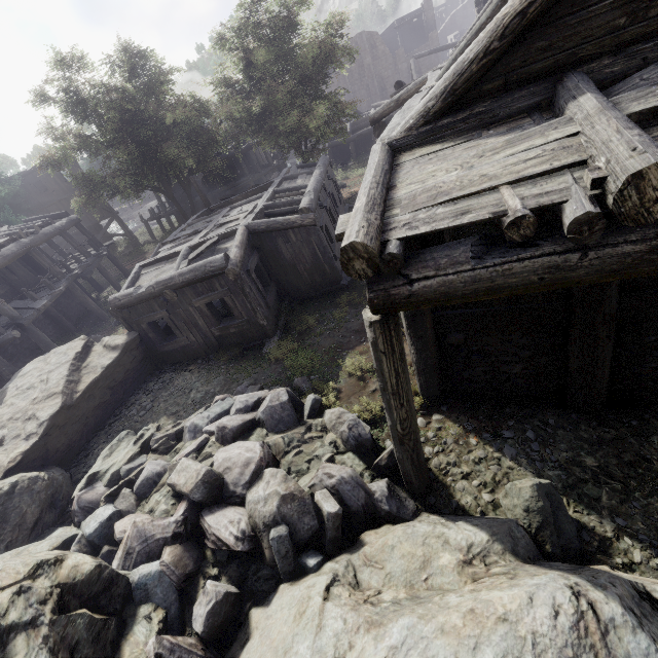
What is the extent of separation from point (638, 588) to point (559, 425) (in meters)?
3.05

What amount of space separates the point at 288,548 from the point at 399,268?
4.05 m

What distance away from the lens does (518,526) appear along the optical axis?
4.04 m

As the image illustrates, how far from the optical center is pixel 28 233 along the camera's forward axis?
16.5m

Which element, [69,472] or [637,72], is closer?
[637,72]

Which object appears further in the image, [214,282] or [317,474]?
[214,282]

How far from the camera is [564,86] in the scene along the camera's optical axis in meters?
3.52

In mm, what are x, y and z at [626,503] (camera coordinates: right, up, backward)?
(4159, -2435, -4598)

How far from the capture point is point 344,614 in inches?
137

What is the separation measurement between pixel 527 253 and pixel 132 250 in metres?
34.5

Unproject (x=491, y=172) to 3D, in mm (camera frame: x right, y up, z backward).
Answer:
(1596, 1536, -3223)

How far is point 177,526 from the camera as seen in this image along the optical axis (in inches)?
200

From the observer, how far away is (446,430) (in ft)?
20.6

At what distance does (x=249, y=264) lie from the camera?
10562 mm

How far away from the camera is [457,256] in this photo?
3.06m

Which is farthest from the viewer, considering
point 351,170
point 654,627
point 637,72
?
point 351,170

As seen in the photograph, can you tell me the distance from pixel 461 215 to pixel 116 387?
11.5 m

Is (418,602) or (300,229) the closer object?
(418,602)

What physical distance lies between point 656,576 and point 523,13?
652 cm

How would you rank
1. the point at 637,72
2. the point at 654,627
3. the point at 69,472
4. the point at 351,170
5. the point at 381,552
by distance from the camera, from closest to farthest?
the point at 654,627
the point at 637,72
the point at 381,552
the point at 69,472
the point at 351,170

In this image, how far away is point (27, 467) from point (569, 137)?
11643mm

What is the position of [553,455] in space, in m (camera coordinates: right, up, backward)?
(3.65, -2.06, -5.34)

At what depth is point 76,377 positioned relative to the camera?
9625 millimetres
